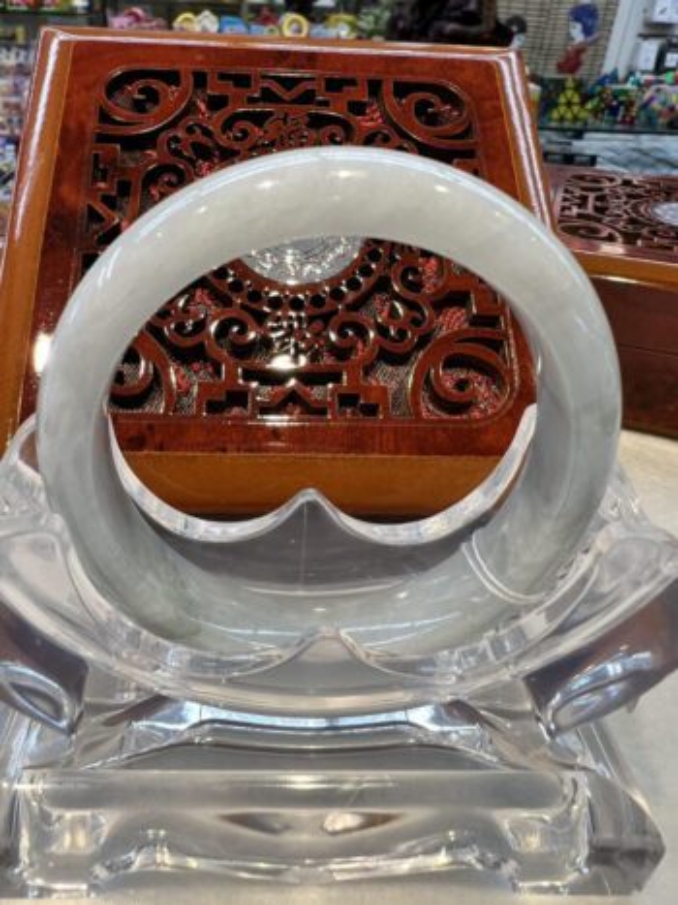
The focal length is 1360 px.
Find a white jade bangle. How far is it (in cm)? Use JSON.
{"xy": [295, 218], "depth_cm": 17.4}
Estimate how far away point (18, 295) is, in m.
0.26
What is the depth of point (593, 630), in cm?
19.7
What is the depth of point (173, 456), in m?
0.25
